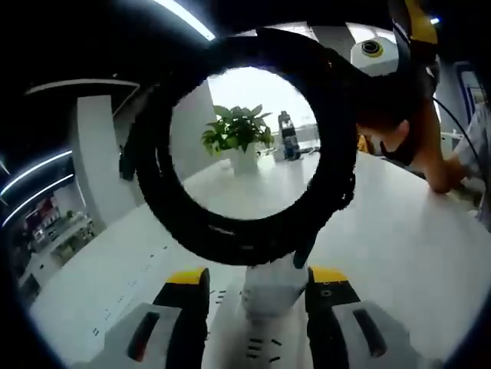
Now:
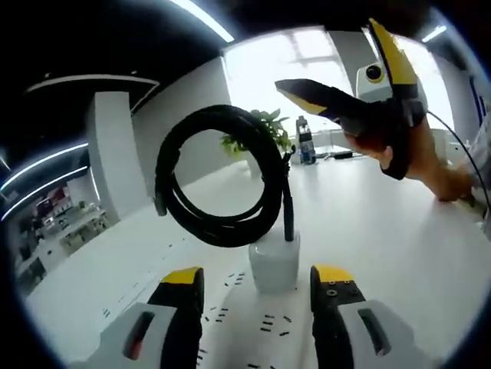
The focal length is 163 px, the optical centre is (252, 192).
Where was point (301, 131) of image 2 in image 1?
[284, 126]
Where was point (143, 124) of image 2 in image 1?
[125, 127]
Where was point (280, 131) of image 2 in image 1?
[262, 127]
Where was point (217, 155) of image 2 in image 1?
[199, 155]
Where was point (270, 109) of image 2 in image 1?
[252, 105]
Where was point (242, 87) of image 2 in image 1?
[223, 85]
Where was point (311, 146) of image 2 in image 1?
[295, 141]
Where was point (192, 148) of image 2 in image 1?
[175, 149]
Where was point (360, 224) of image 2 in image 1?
[352, 221]
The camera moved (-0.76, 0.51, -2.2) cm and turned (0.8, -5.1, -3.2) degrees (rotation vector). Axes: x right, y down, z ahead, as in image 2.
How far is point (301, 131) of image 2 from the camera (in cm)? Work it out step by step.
Same point in image 1: (284, 126)
Lens distortion: too large to triangulate
Depth ≈ 72.2 cm
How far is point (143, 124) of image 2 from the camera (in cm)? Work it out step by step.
Same point in image 1: (125, 127)
Lens distortion: too large to triangulate
Depth ≈ 260.1 cm
